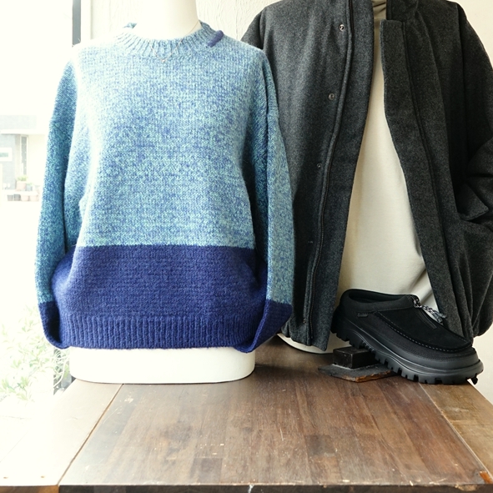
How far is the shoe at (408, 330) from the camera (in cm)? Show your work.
Edges: (342, 293), (475, 379)
Actual size parallel to the image plane ≈ 28.3 cm
Size in pixels = √((475 − 342)² + (379 − 293)²) = 158 px
Focal length ≈ 780 px
Depth = focal length × actual size / size in pixels = 780 × 28.3 / 158 = 139.7 cm
